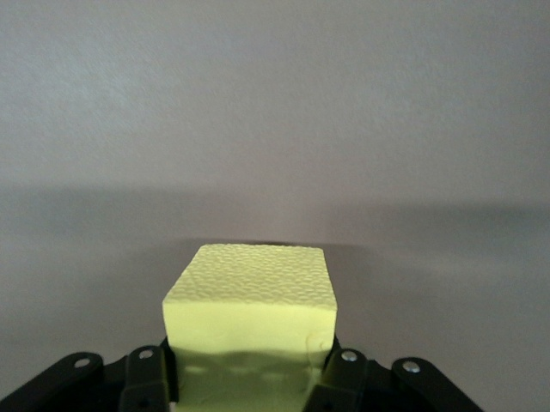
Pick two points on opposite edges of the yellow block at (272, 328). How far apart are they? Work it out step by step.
True size ≈ 5.8 cm
Edge pixels: (166, 328), (333, 328)
Size in pixels = 333 - 166 = 167 px
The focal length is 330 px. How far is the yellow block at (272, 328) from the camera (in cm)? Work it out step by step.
Distance from the camera = focal length × true size / size in pixels = 330 × 5.8 / 167 = 11.5 cm
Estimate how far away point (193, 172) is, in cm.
19.9
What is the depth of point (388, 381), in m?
0.109
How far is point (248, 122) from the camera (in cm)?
19.3
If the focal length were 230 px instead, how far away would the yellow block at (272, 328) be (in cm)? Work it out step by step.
Distance from the camera = focal length × true size / size in pixels = 230 × 5.8 / 167 = 8.0 cm
